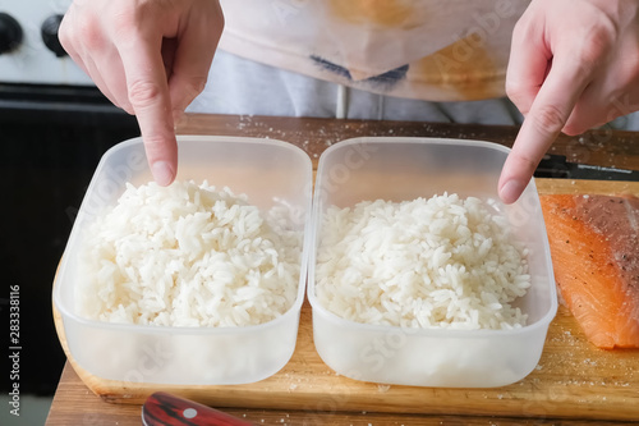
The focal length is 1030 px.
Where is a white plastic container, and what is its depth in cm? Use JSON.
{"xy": [189, 343], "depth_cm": 54.2}
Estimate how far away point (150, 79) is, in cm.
54.1
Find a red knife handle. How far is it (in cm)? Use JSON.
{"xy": [183, 413], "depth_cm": 52.9}
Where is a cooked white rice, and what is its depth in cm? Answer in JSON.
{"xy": [188, 259], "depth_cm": 57.3}
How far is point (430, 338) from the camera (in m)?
0.54
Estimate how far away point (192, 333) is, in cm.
53.5
